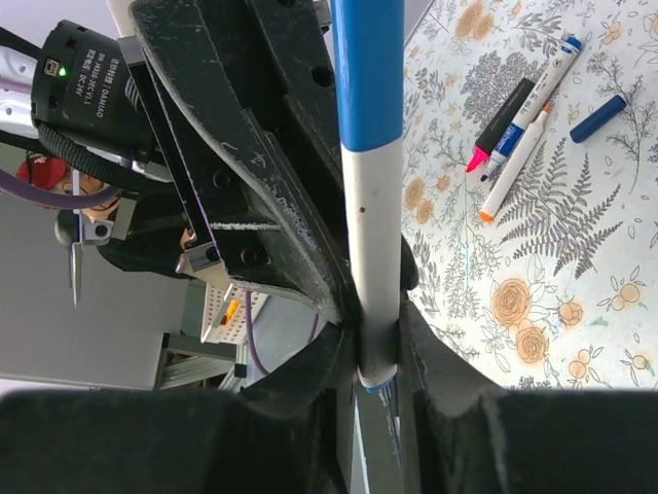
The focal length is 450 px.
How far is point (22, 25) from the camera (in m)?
0.631
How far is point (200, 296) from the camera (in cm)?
254.4
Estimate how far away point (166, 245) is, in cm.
154.7
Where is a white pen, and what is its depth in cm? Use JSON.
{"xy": [519, 156], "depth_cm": 38.5}
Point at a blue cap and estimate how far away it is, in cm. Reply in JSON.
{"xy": [611, 108], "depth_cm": 31.9}
